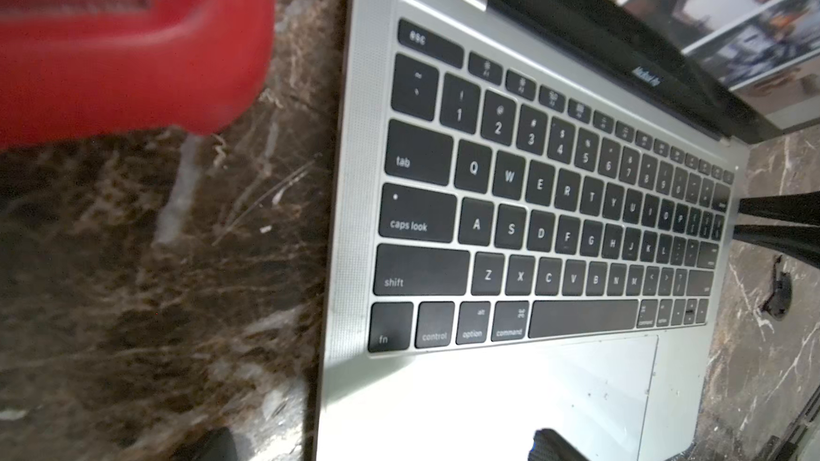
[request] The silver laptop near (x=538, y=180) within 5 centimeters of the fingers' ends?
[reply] No.
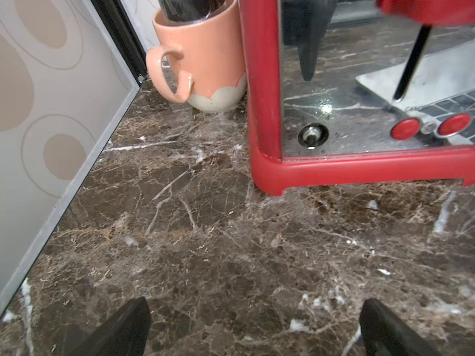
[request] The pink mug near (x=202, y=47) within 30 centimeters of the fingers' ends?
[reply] Yes.
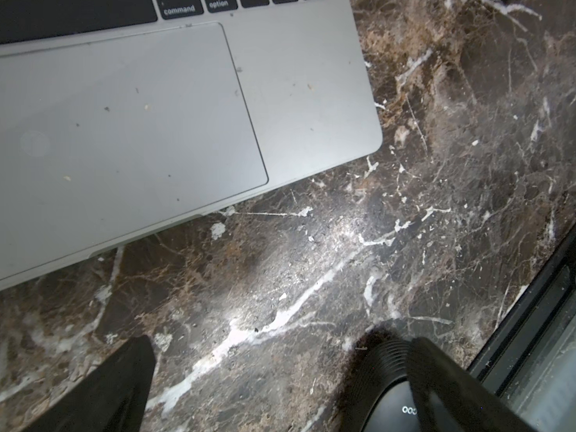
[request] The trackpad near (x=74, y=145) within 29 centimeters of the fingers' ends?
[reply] Yes.
